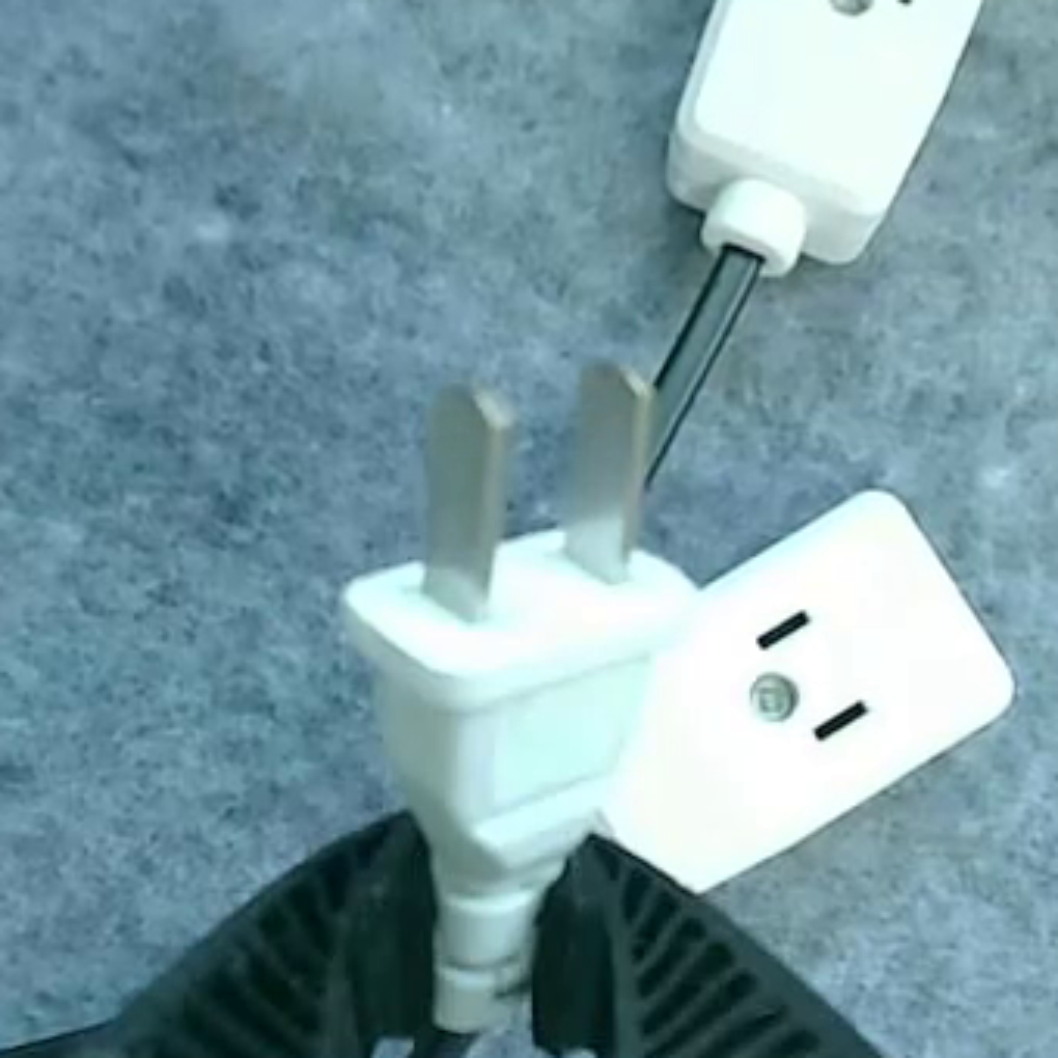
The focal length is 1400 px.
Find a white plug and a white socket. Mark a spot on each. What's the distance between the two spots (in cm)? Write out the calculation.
White plug: pixel (514, 686), depth ≈ 10.1 cm
White socket: pixel (807, 692), depth ≈ 15.3 cm
Gap across the image ≈ 2.9 cm
Depth gap = 15.3 - 10.1 = 5.2 cm
Total distance = sqrt(gap across the image^2 + depth gap^2) = sqrt(2.9^2 + 5.2^2) = 6.0 cm
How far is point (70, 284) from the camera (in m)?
0.17
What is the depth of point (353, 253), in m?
0.17
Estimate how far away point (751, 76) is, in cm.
16.3
